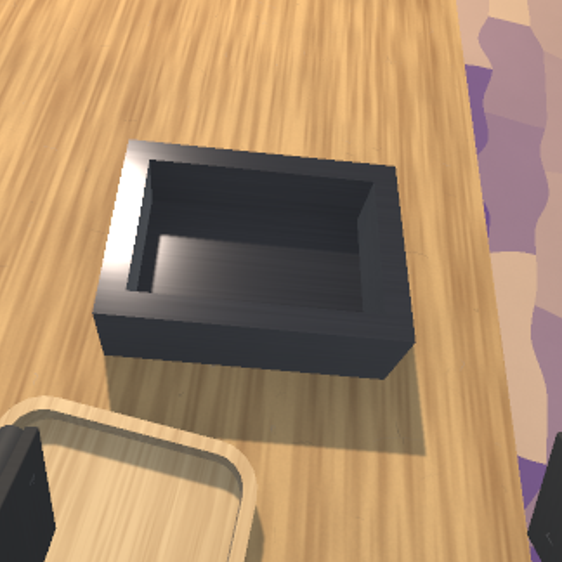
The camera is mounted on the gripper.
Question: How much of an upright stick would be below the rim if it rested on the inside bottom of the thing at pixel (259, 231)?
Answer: Approx. 1.9 cm

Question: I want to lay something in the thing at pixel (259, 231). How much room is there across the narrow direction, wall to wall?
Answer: Approx. 4.4 cm

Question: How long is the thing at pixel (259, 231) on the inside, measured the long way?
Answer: Approx. 6.6 cm

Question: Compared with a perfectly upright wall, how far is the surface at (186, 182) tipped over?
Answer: Approx. 0 deg

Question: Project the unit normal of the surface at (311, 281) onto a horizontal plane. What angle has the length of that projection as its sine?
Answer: Approx. 0 deg

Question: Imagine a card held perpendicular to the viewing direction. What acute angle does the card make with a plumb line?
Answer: Approx. 58 deg

